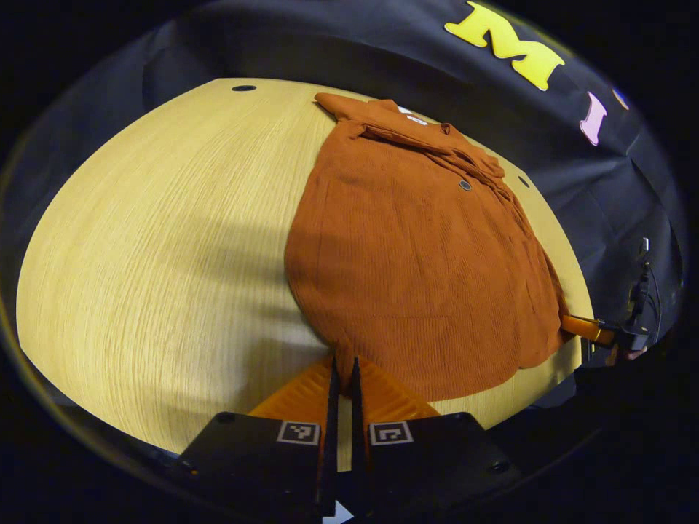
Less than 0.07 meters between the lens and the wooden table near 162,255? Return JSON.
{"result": false}
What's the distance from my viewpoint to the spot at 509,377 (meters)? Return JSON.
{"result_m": 0.176}
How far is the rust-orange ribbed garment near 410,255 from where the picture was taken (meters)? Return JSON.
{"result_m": 0.215}
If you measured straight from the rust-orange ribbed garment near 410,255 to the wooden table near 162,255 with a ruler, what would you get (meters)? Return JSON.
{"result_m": 0.216}
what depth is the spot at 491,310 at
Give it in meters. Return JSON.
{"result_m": 0.213}
